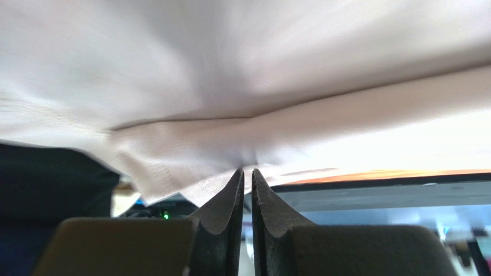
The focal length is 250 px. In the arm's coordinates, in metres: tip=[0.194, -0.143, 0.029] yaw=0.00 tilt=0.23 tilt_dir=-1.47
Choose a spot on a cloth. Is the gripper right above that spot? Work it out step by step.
Cloth: at (166, 85)
Spot straight below the gripper: (247, 137)
Error right in the picture: about -0.037 m
Error up in the picture: about 0.052 m
Picture right, in the arm's axes = (cos(yaw), sin(yaw)) = (cos(0.00), sin(0.00)) = (1.000, 0.000)
Picture up, in the arm's axes = (-sin(yaw), cos(yaw)) = (0.000, 1.000)
Move = error right * picture right + error up * picture up = -0.037 * (1.000, 0.000) + 0.052 * (0.000, 1.000) = (-0.037, 0.052) m
Goal = tip + move = (0.194, -0.143) + (-0.037, 0.052) = (0.157, -0.091) m
Distance to move = sqrt((-0.037)^2 + 0.052^2) = 0.064 m
Lined up (within 0.02 m)? 0.064 >= 0.02, so no
